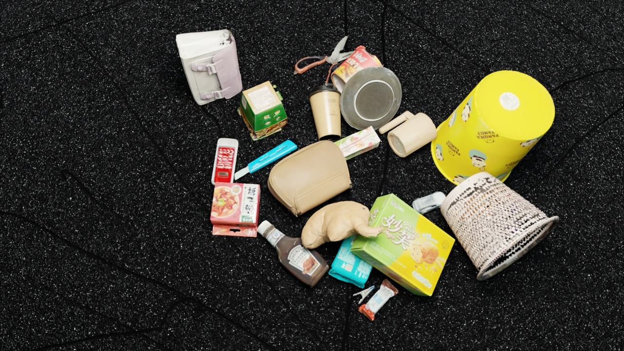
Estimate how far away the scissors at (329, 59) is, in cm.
131.9
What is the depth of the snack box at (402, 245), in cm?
105.9
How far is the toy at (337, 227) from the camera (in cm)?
104.1
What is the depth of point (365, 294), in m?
1.056
